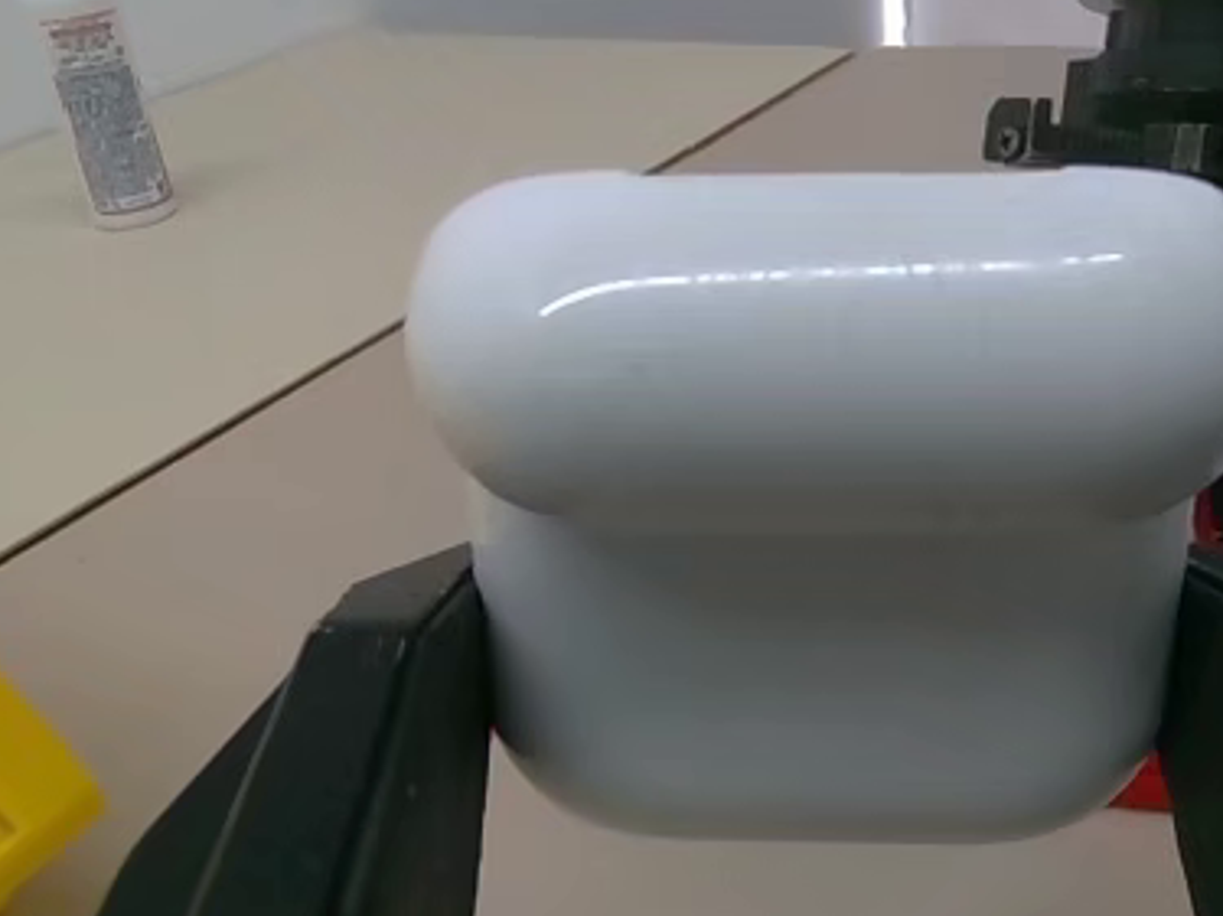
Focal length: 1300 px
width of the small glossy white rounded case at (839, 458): 5cm.
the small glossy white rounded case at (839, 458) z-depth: 8cm.
